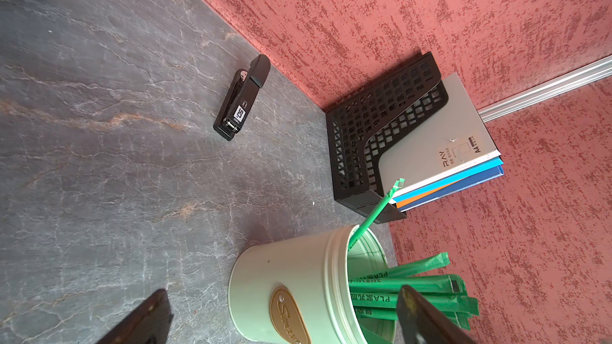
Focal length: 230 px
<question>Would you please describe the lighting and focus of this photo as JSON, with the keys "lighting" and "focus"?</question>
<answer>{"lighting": "bright enough to see clearly", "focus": "mostly sharp, with the gripper tips at the bottom edge blurry"}</answer>
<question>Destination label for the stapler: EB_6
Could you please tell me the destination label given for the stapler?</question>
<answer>The destination label given for the stapler is EB_6.</answer>
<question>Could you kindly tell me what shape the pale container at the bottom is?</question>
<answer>It is roughly cylindrical, with a round open top.</answer>
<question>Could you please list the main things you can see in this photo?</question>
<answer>There is a black stapler, a black perforated file holder with books or notebooks in it, and a pale green container holding green items, all on a grey veined surface by a reddish wall.</answer>
<question>Is the brown oval badge at column 289, row 316 left or right of the gripper, and by how much?</question>
<answer>right 6 mm</answer>
